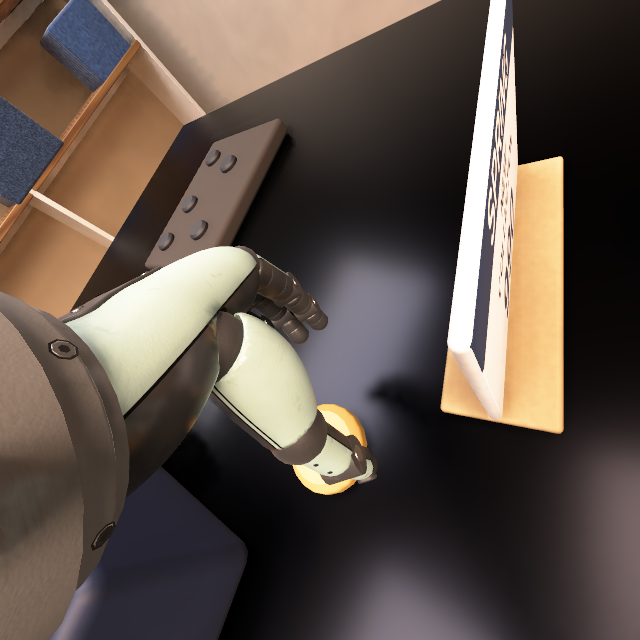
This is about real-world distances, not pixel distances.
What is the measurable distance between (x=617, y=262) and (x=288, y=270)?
29.8cm

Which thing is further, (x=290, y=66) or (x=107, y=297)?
(x=290, y=66)

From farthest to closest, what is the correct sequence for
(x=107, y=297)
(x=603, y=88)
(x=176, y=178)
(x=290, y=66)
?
(x=290, y=66), (x=176, y=178), (x=603, y=88), (x=107, y=297)

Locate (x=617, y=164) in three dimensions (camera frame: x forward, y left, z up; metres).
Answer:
(0.231, -0.225, 0.117)

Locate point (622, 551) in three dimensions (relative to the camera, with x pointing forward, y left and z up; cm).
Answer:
(15.5, -15.3, -11.7)

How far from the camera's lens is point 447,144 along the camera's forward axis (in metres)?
0.329

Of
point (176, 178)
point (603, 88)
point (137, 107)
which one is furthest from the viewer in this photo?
point (137, 107)

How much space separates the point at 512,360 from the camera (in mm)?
208

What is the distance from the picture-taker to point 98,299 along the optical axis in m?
0.074

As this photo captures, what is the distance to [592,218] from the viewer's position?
8.85 inches

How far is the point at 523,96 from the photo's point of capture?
302mm

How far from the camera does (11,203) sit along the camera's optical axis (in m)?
1.546

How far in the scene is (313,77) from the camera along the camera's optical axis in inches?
22.49

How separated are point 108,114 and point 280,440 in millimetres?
2796

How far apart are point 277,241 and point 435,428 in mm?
306

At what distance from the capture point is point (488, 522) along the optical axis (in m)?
0.186

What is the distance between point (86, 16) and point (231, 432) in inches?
97.72

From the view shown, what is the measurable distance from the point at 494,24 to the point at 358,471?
8.40 inches

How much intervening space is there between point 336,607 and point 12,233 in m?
2.444

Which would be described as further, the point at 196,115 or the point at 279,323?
the point at 196,115

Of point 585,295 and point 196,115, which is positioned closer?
point 585,295

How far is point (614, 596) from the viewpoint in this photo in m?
0.151

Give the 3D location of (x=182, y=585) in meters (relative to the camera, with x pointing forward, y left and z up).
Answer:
(0.202, 0.091, -0.176)
